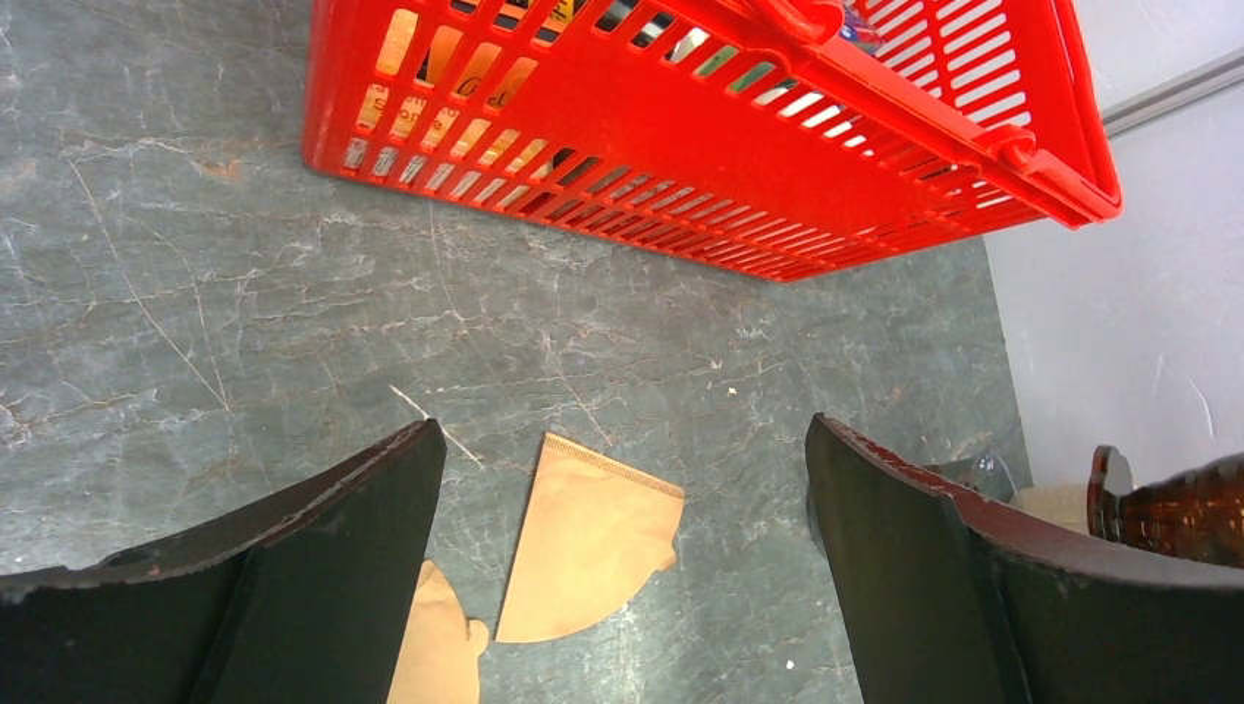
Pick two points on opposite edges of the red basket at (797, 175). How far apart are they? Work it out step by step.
Physical size ≈ 45.4 cm
Opposite edges: (302, 140), (1105, 140)
Size in the image = 1105 - 302 = 803 px
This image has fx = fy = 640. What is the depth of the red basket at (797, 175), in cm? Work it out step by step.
Distance = focal length × physical size / size in the image = 640 × 45.4 / 803 = 36.2 cm
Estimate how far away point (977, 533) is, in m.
0.08
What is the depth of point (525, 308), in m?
0.40
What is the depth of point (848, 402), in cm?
57.6
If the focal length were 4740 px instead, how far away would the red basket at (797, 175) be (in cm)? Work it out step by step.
Distance = focal length × physical size / size in the image = 4740 × 45.4 / 803 = 268.0 cm
